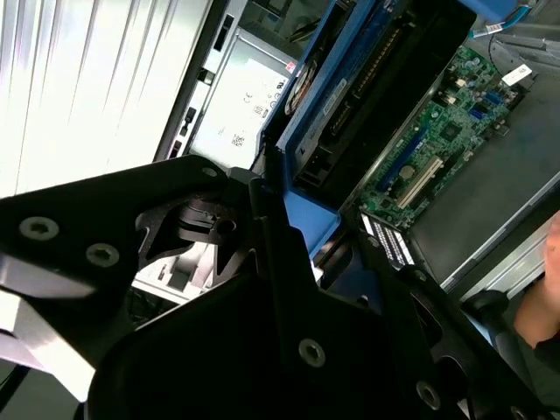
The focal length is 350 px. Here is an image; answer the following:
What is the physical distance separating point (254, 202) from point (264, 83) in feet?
0.683

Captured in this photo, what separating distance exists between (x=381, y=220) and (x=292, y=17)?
0.300m

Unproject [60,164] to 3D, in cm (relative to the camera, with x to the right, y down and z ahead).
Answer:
(-21.1, -4.3, 33.3)

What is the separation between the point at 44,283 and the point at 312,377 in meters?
0.051

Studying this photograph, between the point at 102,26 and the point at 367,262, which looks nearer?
the point at 367,262

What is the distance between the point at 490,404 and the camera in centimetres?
8.6

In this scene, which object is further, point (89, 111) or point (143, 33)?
point (89, 111)

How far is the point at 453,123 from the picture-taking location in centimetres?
43.8

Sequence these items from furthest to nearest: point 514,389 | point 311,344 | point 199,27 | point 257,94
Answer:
point 257,94 → point 199,27 → point 514,389 → point 311,344

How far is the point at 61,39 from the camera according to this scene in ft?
0.897

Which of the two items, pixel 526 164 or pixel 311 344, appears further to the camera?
pixel 526 164

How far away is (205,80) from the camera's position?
0.279 meters

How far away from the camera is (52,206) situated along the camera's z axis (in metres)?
0.071

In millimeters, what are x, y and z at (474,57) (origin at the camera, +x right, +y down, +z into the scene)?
(229, -176, 400)

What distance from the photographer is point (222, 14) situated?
0.254 metres

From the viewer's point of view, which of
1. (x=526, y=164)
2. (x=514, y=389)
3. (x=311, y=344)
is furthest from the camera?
(x=526, y=164)

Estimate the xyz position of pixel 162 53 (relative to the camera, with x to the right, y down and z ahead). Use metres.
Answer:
(-0.091, -0.121, 0.268)

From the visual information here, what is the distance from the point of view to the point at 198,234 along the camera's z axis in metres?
0.106

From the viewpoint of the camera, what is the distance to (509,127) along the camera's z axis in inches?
16.59

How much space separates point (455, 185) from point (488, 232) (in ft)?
0.400

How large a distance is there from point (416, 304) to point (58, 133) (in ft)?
1.104

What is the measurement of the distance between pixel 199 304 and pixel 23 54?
0.320 meters

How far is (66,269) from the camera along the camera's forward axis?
6.1 centimetres
